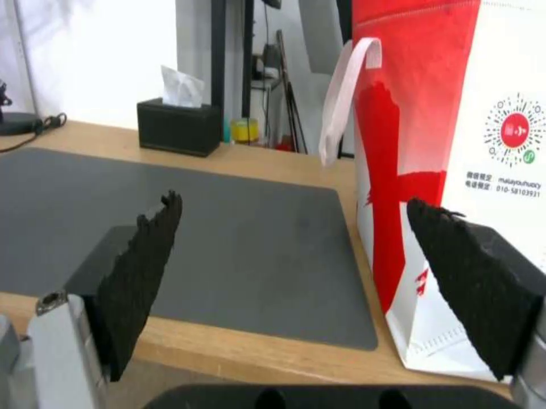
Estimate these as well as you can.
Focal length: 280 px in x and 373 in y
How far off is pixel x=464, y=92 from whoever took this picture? 0.234 m
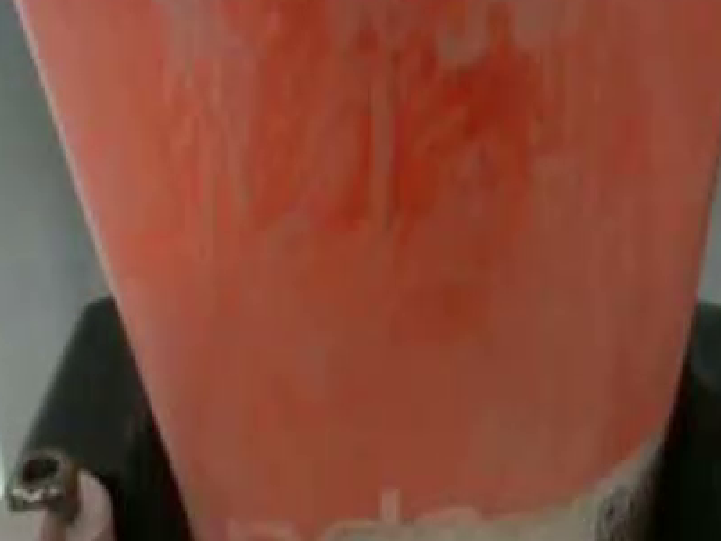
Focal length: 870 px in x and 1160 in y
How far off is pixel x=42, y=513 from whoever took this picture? 0.078 m
